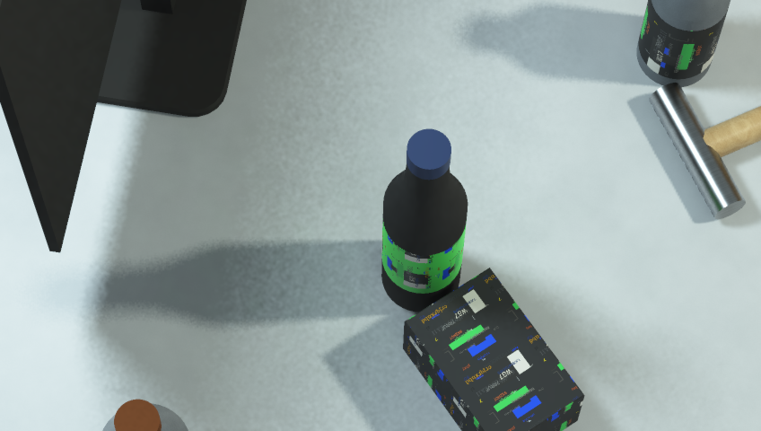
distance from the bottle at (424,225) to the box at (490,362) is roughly 13 cm
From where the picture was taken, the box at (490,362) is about 165 cm away.
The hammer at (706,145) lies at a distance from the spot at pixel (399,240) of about 29 cm.
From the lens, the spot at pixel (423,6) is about 183 cm away.
